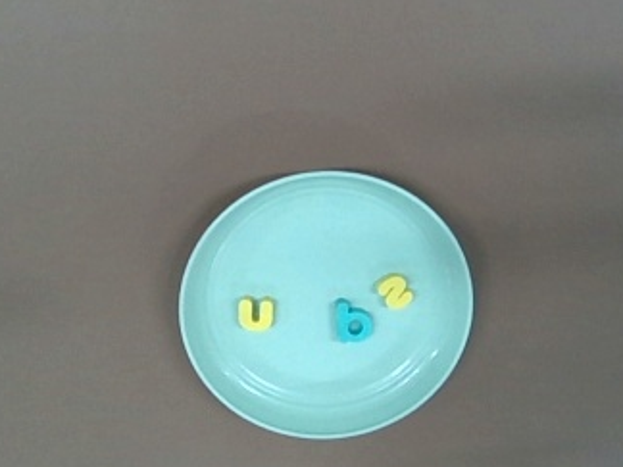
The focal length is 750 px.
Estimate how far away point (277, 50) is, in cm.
46.4
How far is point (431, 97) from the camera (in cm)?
47.8
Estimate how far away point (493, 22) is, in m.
0.464
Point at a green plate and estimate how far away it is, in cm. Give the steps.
Location: (274, 235)
Endpoints: (179, 305), (473, 305)
Size in the image = 473 - 179 = 294 px
Real size ≈ 19.8 cm
Distance from the camera = focal length * real size / size in the image = 750 * 19.8 / 294 = 50.5 cm
